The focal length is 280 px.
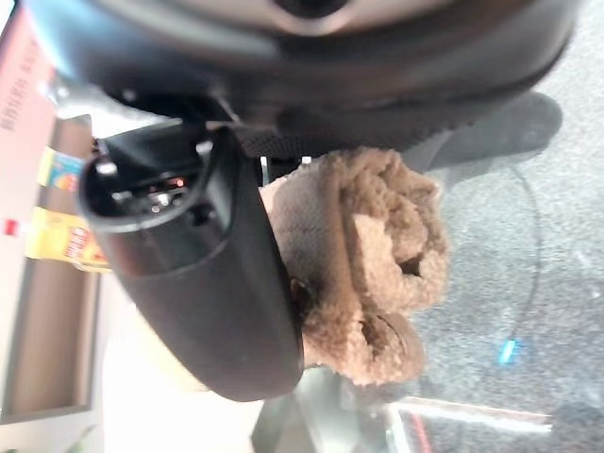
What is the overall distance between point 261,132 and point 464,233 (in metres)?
0.563

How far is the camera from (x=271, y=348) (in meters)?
0.074

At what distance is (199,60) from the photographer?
4.4cm

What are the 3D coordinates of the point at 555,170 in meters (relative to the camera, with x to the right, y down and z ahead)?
(0.406, -0.103, 0.456)

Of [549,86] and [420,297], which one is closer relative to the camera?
[420,297]

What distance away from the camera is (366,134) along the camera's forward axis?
0.212 ft

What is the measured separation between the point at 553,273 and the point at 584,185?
5.50 inches

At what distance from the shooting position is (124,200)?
0.056 meters

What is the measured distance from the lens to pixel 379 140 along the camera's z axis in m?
0.067

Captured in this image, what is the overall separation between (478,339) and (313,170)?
1.758ft

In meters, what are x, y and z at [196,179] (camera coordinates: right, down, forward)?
(-0.021, -0.011, 0.057)

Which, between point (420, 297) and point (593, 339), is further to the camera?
point (593, 339)

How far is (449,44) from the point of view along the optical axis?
4.3 cm

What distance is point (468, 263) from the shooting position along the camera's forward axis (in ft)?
1.697

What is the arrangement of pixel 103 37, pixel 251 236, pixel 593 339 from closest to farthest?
pixel 103 37 → pixel 251 236 → pixel 593 339

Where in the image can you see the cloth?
(377,263)

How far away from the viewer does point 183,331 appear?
0.067 metres

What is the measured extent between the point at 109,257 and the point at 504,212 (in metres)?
0.592
